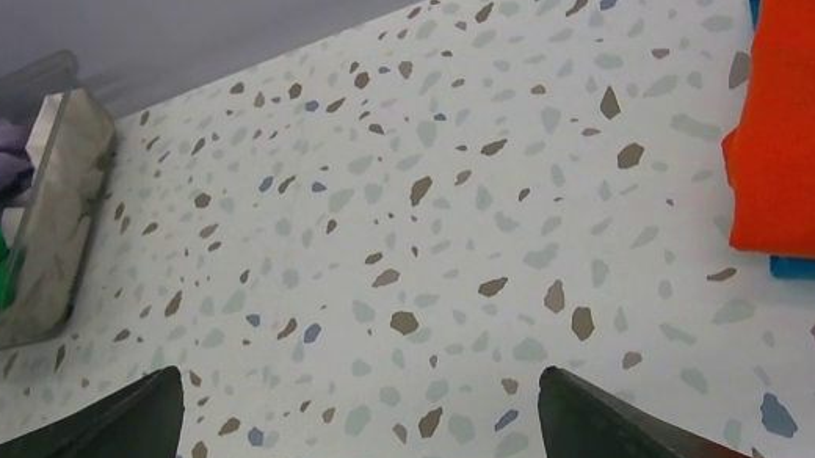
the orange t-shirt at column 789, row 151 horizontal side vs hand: Right.
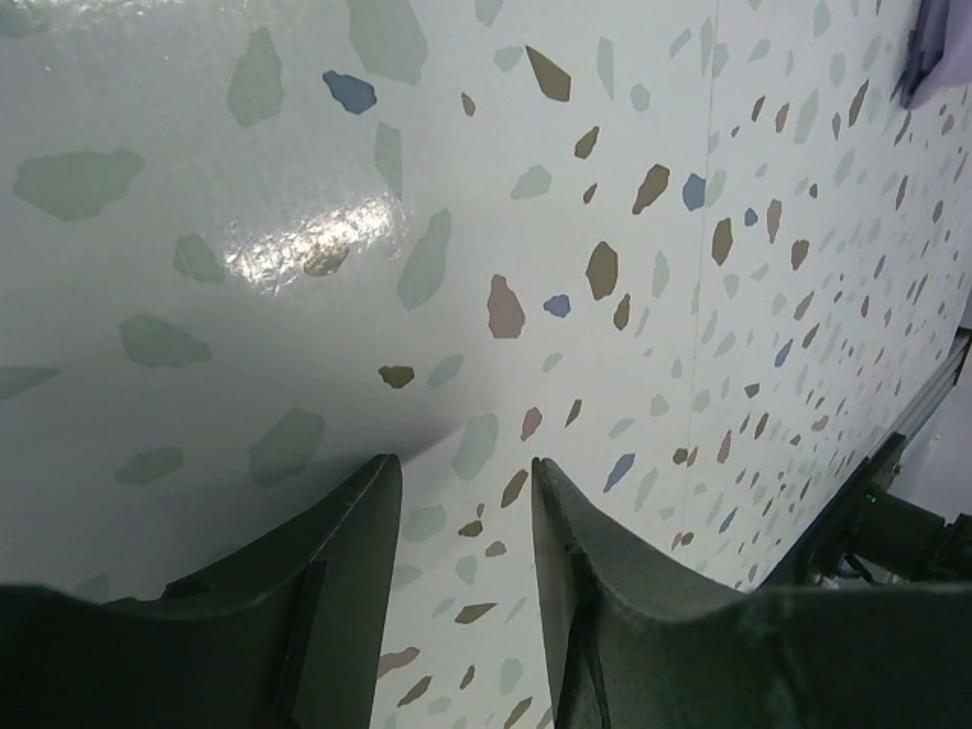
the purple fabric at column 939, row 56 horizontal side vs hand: Right.
